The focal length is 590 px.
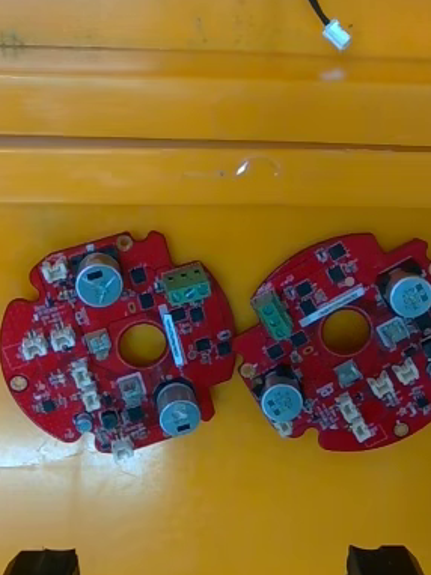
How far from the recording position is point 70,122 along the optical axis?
146 mm

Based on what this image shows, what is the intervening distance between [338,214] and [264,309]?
0.05 metres

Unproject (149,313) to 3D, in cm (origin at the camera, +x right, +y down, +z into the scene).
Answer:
(-2.5, 1.0, 23.1)

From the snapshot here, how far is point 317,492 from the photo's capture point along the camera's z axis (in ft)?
0.92

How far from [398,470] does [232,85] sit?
206 millimetres

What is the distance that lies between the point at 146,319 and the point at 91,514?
0.11 metres

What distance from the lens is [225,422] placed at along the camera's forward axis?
10.23 inches

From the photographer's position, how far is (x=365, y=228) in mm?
228

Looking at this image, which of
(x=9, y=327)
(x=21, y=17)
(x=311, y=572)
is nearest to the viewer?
(x=21, y=17)

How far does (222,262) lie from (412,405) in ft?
0.32

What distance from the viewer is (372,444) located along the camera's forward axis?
24.6cm

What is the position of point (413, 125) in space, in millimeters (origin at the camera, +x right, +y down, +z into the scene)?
(50, -41, 150)

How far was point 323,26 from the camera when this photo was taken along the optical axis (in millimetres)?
199

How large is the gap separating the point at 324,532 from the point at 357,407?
86 mm

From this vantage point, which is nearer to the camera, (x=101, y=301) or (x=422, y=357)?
(x=101, y=301)

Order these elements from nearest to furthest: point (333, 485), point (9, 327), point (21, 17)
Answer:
point (21, 17)
point (9, 327)
point (333, 485)

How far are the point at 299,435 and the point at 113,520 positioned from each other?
3.99 inches

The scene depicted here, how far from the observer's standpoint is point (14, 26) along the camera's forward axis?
7.70 inches

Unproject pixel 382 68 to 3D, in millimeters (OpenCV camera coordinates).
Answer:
(57, -74, 200)

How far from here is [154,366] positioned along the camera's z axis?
23.9 cm

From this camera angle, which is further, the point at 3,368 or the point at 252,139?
the point at 3,368

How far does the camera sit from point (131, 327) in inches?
9.27
